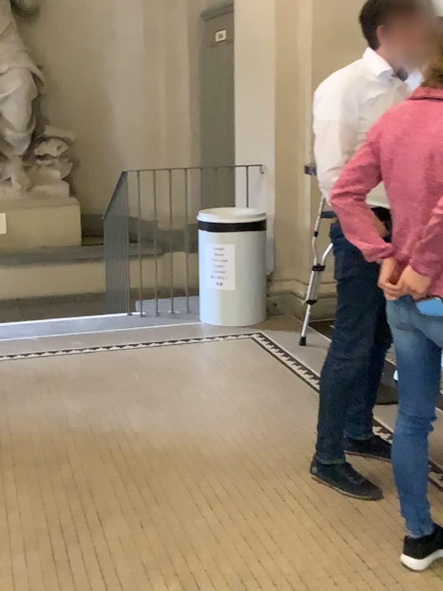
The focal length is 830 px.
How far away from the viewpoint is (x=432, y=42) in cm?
231

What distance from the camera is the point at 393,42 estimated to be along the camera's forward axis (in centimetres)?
247

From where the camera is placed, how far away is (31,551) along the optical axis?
2.68m

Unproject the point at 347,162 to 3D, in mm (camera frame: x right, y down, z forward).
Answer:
(370, -392, 2445)

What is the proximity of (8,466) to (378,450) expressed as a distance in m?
1.45

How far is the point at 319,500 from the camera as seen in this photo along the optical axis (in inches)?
119

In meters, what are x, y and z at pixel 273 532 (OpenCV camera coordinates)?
(0.17, 0.78, 2.81)

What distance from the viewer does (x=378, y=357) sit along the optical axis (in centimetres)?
307

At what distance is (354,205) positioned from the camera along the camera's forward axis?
2.45 metres

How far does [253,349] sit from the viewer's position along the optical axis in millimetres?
4763

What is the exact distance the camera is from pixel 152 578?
2537mm

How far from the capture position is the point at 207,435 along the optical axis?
3.61 metres

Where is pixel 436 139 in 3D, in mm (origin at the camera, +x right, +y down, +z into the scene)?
(587, -427, 2273)
